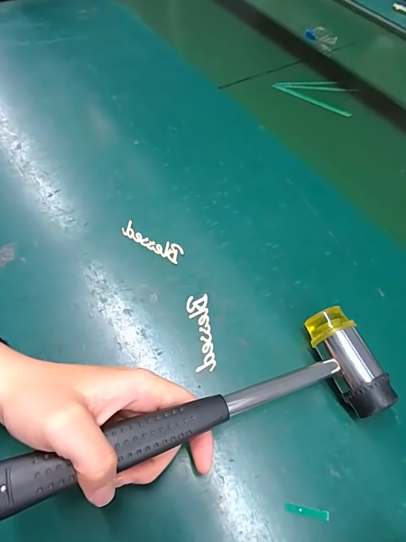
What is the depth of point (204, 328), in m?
0.284
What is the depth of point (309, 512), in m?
0.223
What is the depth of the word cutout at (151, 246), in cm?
33.1
